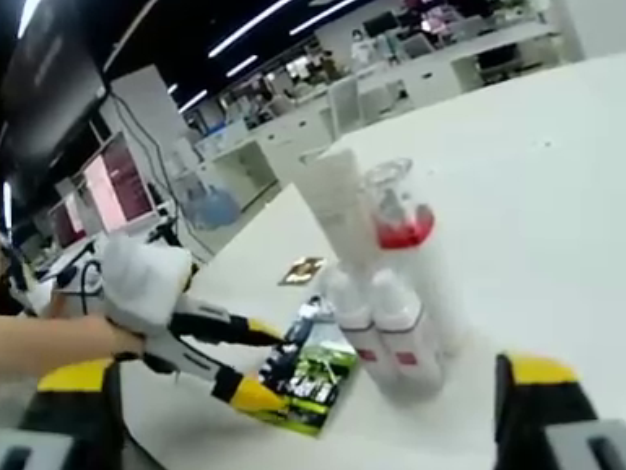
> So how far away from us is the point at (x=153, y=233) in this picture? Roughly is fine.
Somewhere near 72 centimetres.
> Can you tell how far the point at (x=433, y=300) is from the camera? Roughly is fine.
I'd say 23 centimetres.
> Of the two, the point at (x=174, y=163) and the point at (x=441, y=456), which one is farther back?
The point at (x=174, y=163) is the more distant one.
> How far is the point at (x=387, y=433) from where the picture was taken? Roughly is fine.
Depth: 23 centimetres.
